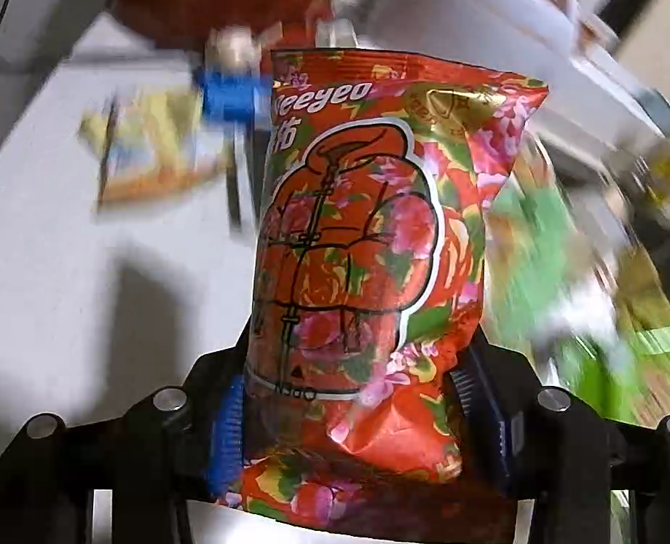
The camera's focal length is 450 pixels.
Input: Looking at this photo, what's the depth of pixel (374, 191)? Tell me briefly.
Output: 9.0 centimetres, roughly.
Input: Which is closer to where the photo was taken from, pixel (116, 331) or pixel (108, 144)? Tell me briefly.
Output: Going with pixel (116, 331).
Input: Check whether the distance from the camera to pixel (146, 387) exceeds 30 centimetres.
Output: nope
